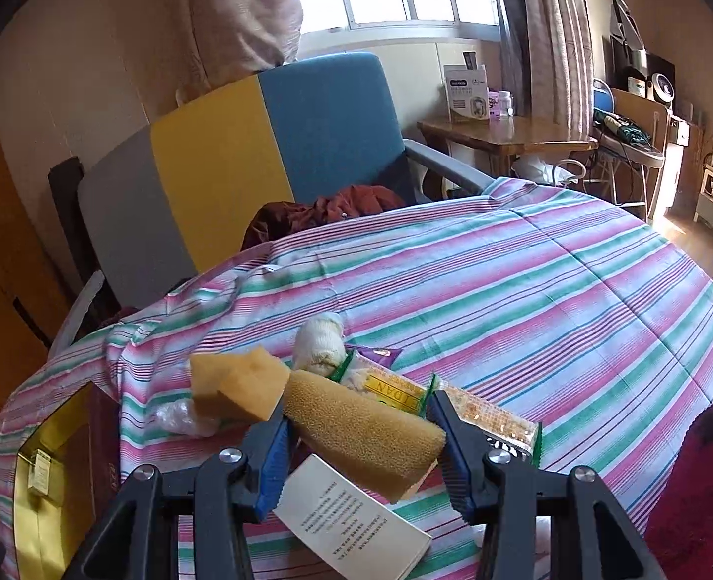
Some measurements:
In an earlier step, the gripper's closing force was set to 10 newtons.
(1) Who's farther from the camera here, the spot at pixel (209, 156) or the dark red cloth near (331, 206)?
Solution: spot at pixel (209, 156)
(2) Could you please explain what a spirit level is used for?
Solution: A spirit level is used to check whether a surface is perfectly horizontal or vertical.
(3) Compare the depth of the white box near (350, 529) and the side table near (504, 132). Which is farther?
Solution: side table
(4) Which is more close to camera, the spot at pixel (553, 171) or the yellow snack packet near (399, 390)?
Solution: yellow snack packet near (399, 390)
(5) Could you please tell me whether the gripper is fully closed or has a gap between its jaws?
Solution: Open, with a gap between its jaws.
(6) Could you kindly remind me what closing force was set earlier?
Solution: 10 newtons
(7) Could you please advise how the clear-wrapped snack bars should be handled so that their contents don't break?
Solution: Grip them gently, without squeezing.
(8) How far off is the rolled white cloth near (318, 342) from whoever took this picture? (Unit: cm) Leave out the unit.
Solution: 26.4
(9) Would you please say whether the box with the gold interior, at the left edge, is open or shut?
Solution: It is open.
